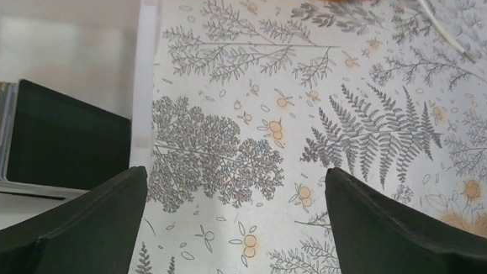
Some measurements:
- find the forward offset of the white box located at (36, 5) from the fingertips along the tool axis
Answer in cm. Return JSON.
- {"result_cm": 15.8}
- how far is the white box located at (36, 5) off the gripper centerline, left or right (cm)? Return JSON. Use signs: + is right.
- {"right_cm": -14.9}
